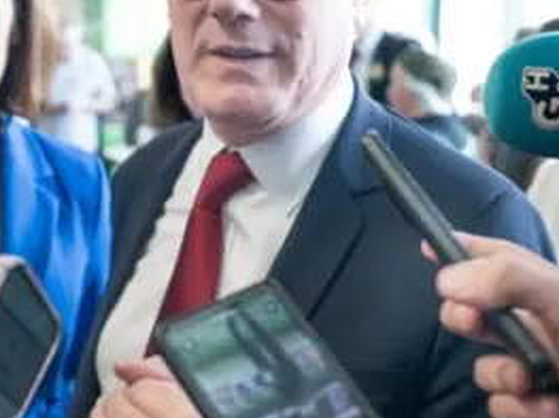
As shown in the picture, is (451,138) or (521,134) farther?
(451,138)

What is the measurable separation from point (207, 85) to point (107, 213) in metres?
0.61

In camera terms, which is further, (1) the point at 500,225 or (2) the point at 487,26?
(2) the point at 487,26

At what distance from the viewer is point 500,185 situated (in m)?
1.14

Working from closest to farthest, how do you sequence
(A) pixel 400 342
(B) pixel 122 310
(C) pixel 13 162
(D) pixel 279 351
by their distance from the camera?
1. (D) pixel 279 351
2. (A) pixel 400 342
3. (B) pixel 122 310
4. (C) pixel 13 162

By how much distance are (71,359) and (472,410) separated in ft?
2.49

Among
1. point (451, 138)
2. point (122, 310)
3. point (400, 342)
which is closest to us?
point (400, 342)

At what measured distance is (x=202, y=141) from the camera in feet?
4.75

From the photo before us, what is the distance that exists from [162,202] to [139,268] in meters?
0.11

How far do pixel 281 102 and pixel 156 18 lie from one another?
730cm

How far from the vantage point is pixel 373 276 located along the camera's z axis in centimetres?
111

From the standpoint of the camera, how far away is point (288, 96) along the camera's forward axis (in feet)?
3.80

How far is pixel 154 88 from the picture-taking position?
275 cm

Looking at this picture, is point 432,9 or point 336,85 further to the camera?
point 432,9

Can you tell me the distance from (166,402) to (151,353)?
244 millimetres

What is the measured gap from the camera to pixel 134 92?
23.7ft

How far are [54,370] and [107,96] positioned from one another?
5323mm

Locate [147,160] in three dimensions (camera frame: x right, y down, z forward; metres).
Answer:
(-0.21, -0.08, 1.52)

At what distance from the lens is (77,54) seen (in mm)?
6678

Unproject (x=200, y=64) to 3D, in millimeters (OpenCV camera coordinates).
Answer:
(-95, -174, 1165)

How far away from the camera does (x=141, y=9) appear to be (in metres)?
8.25

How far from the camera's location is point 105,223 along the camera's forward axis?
1.69 meters

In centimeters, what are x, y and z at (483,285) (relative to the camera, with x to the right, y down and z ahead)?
(15, 5, 72)
